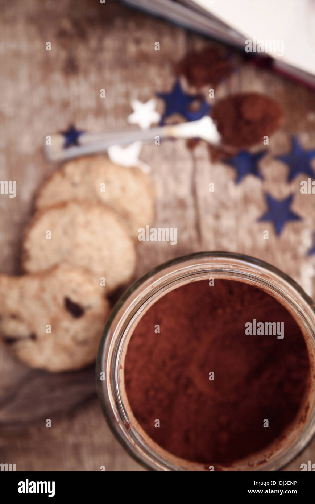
Distance of the white wooden star at pixel (128, 156) from the lens? Roughly is fine. 12 inches
Measure longest side of the white wooden star at pixel (128, 156). Roughly is fine. 1 inch
